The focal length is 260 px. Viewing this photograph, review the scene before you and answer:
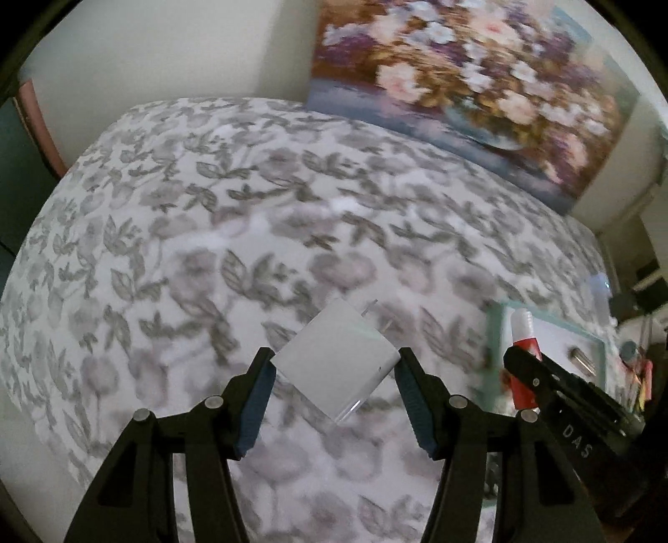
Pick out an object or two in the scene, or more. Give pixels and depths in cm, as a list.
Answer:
- white charger [336, 361]: 10.3 cm

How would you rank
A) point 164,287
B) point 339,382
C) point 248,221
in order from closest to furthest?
point 339,382, point 164,287, point 248,221

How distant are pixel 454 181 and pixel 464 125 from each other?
0.385 feet

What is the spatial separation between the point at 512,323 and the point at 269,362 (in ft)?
0.561

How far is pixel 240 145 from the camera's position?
0.328 meters

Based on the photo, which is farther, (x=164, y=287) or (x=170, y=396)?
(x=164, y=287)

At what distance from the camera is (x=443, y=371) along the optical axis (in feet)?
0.769

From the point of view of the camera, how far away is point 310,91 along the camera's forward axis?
35.5 cm

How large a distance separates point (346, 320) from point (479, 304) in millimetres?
233

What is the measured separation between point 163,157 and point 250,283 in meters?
0.288

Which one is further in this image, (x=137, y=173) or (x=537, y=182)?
(x=537, y=182)

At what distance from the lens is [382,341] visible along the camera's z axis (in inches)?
4.23

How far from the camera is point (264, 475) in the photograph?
177 mm

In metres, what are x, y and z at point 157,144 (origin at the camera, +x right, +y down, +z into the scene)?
(-0.309, -0.252, 0.321)

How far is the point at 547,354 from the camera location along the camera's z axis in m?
0.252

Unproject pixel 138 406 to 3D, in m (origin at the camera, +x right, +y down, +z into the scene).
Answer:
(-0.193, 0.118, 0.179)

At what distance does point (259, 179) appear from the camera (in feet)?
0.993

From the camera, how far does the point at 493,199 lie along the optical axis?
35.0cm
